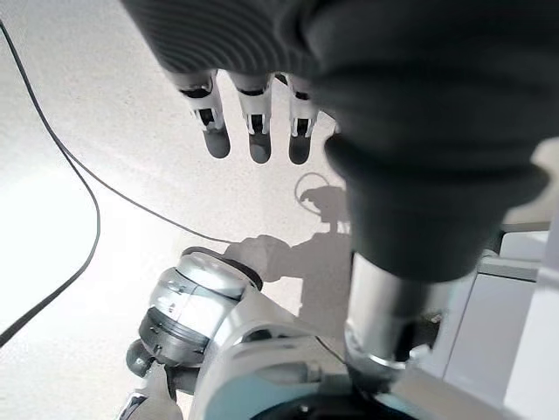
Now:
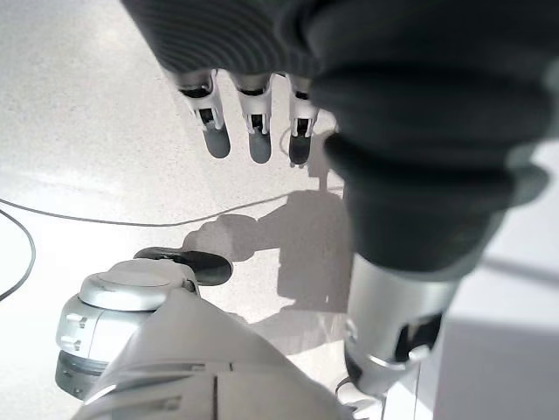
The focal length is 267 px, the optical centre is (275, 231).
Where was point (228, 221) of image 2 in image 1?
[268, 242]
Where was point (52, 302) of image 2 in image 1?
[102, 273]
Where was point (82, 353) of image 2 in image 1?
[173, 316]
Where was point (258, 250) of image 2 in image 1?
[285, 276]
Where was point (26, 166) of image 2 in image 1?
[119, 153]
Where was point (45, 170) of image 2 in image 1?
[134, 160]
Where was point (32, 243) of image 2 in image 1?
[103, 218]
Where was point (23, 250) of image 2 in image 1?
[93, 221]
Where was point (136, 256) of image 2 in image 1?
[184, 252]
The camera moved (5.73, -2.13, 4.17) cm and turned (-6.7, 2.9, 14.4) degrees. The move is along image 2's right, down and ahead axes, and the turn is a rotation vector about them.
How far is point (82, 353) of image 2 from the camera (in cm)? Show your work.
In image 1: (173, 316)
Lens distortion: small
Without the rotation = (173, 316) rotated by (6.7, -2.9, -14.4) degrees = (182, 308)
Disparity in x = 182 − 82 = 100 px
Pixels from centre = 182 − 275 = -93 px
Depth = (focal length × move right − pixels from centre × move ahead) ÷ disparity = (267 × 5.73 − (-93) × 4.17) ÷ 100 = (1529.91 − (-387.81)) ÷ 100 = 1917.72 ÷ 100 = 19.2 cm
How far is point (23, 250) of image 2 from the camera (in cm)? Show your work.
In image 1: (93, 221)
Lens distortion: small
Without the rotation = (93, 221) rotated by (6.7, -2.9, -14.4) degrees = (72, 238)
Disparity in x = 72 − 23 = 49 px
Pixels from centre = 72 − 275 = -203 px
Depth = (focal length × move right − pixels from centre × move ahead) ÷ disparity = (267 × 5.73 − (-203) × 4.17) ÷ 49 = (1529.91 − (-846.51)) ÷ 49 = 2376.42 ÷ 49 = 48.5 cm
